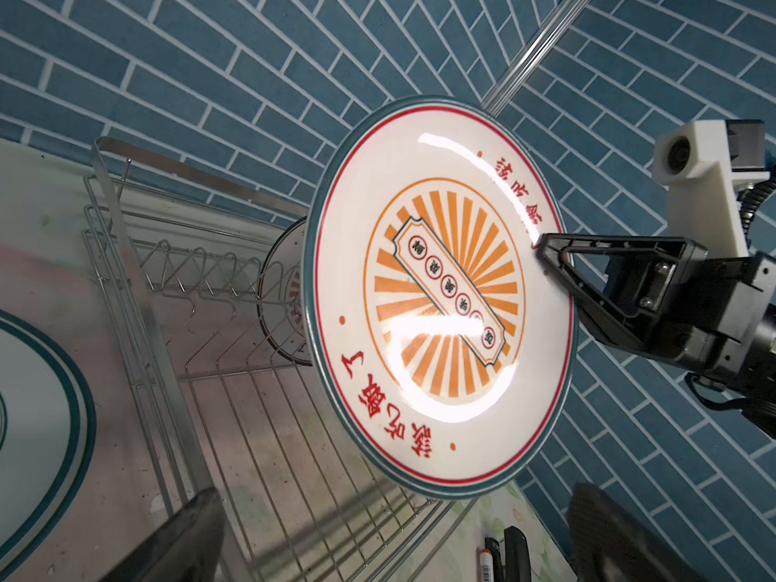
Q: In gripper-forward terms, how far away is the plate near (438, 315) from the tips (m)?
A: 0.095
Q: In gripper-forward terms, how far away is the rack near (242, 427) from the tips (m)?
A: 0.194
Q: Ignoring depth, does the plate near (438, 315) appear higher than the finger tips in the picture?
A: yes
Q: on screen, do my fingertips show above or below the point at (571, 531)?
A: above
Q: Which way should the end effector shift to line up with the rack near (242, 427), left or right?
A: left
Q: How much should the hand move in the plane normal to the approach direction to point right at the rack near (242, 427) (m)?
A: 0.145 left, 0.172 down
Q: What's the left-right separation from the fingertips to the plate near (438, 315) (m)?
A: 0.024 right
